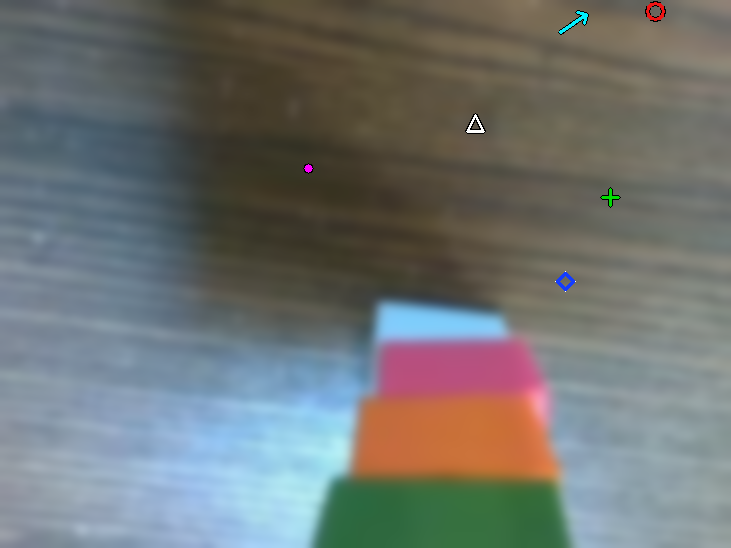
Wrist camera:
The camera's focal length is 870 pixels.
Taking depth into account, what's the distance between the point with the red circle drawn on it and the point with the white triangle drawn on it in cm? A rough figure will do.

4 centimeters

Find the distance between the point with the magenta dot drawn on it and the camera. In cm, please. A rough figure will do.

18 centimeters

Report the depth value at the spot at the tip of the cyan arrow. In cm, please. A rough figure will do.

17 centimeters

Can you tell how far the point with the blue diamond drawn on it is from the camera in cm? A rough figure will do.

18 centimeters

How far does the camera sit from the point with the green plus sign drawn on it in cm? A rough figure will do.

17 centimeters

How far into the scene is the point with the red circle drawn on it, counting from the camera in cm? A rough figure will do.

17 centimeters

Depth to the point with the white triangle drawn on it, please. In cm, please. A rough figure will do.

17 centimeters

